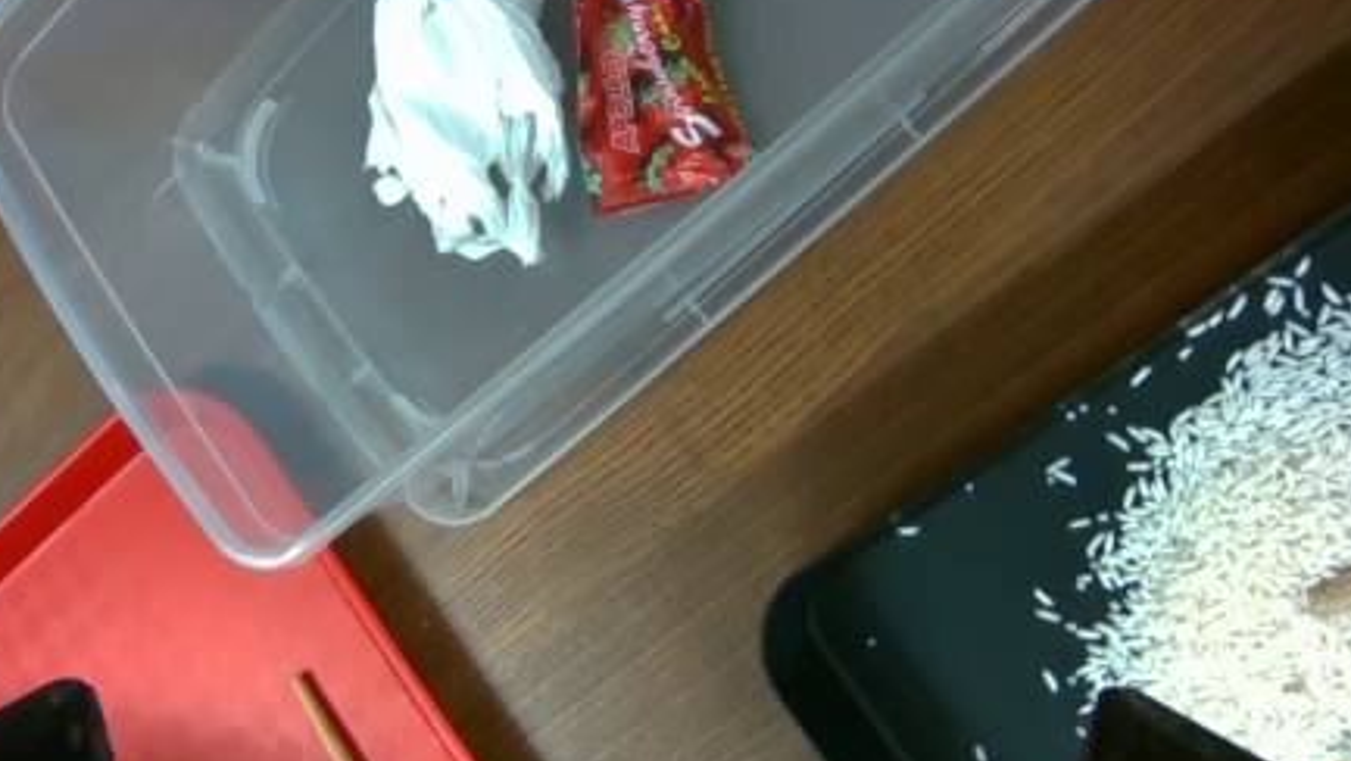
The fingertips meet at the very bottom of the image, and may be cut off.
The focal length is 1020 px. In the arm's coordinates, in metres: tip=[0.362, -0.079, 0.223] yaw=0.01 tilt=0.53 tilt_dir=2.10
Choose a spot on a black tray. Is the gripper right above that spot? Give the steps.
Black tray: at (909, 644)
Going straight down, the gripper lands at: (803, 496)
Offset right in the picture ≈ 0.032 m
Offset up in the picture ≈ -0.043 m
Picture right, in the arm's axes = (cos(yaw), sin(yaw)) = (cos(0.01), sin(0.01)) = (1.000, 0.010)
Picture up, in the arm's axes = (-sin(yaw), cos(yaw)) = (-0.010, 1.000)
Move = offset right × picture right + offset up × picture up = 0.032 × (1.000, 0.010) + (-0.043) × (-0.010, 1.000) = (0.032, -0.043) m
Target = tip + move = (0.362, -0.079) + (0.032, -0.043) = (0.394, -0.122) m
Distance to move = √(0.032² + (-0.043)²) = 0.054 m
Lined up (within 0.02 m)? 0.054 ≥ 0.02, so no
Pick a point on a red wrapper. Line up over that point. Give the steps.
Red wrapper: at (669, 148)
Going straight down, the gripper lands at: (803, 496)
Offset right in the picture ≈ -0.037 m
Offset up in the picture ≈ 0.105 m
Picture right, in the arm's axes = (cos(yaw), sin(yaw)) = (cos(0.01), sin(0.01)) = (1.000, 0.010)
Picture up, in the arm's axes = (-sin(yaw), cos(yaw)) = (-0.010, 1.000)
Move = offset right × picture right + offset up × picture up = -0.037 × (1.000, 0.010) + 0.105 × (-0.010, 1.000) = (-0.038, 0.105) m
Target = tip + move = (0.362, -0.079) + (-0.038, 0.105) = (0.324, 0.026) m
Distance to move = √((-0.038)² + 0.105²) = 0.112 m
Lined up before moving (within 0.02 m)? 0.112 ≥ 0.02, so no
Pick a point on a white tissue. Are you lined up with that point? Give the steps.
White tissue: at (466, 70)
Going straight down, the gripper lands at: (803, 496)
Offset right in the picture ≈ -0.101 m
Offset up in the picture ≈ 0.132 m
Picture right, in the arm's axes = (cos(yaw), sin(yaw)) = (cos(0.01), sin(0.01)) = (1.000, 0.010)
Picture up, in the arm's axes = (-sin(yaw), cos(yaw)) = (-0.010, 1.000)
Move = offset right × picture right + offset up × picture up = -0.101 × (1.000, 0.010) + 0.132 × (-0.010, 1.000) = (-0.102, 0.131) m
Target = tip + move = (0.362, -0.079) + (-0.102, 0.131) = (0.260, 0.052) m
Distance to move = √((-0.102)² + 0.131²) = 0.166 m
Lined up (within 0.02 m)? 0.166 ≥ 0.02, so no
